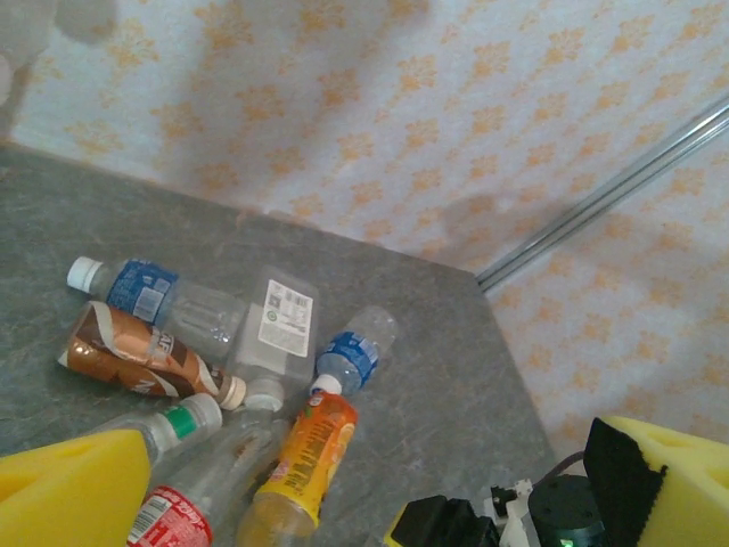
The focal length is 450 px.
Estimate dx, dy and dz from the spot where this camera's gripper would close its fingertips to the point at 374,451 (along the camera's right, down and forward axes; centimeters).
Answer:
(1.7, 18.1, 45.0)

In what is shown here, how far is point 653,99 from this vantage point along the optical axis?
66.6cm

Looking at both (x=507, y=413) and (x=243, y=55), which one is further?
(x=507, y=413)

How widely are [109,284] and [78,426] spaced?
0.406 ft

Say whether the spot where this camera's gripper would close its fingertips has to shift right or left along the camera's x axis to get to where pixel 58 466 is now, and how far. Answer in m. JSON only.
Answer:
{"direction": "left", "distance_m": 0.051}

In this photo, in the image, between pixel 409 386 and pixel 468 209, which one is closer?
pixel 409 386

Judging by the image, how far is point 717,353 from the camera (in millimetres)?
665

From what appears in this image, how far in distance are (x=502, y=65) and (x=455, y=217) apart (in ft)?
0.940

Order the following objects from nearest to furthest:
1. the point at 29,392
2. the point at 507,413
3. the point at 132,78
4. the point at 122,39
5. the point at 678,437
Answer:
1. the point at 678,437
2. the point at 29,392
3. the point at 122,39
4. the point at 132,78
5. the point at 507,413

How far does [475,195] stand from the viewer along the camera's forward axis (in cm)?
75.5

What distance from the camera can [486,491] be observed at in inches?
24.64

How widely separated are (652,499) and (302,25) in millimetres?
493

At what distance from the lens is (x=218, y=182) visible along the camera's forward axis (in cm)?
59.7

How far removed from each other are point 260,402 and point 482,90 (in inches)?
18.39

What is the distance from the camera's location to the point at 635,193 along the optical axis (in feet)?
2.609

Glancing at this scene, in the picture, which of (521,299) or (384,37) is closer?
(384,37)

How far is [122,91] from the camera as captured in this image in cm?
46.4

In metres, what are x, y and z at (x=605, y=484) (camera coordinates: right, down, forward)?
(0.048, 0.041, 0.086)

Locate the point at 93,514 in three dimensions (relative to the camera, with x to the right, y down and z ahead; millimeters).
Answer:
(-47, 43, 79)

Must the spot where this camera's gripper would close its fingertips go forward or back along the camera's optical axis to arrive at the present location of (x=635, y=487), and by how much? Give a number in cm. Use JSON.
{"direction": "back", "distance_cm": 1.7}

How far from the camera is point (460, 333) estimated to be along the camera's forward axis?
811mm

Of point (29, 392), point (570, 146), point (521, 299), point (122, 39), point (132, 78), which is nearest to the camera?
point (29, 392)

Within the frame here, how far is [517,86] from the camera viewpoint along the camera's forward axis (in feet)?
1.915

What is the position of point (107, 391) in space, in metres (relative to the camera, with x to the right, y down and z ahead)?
(-0.224, 0.104, 0.396)

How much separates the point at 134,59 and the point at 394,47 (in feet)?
0.892

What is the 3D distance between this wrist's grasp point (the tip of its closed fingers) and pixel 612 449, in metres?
0.047

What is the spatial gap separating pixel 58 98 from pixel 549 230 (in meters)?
0.815
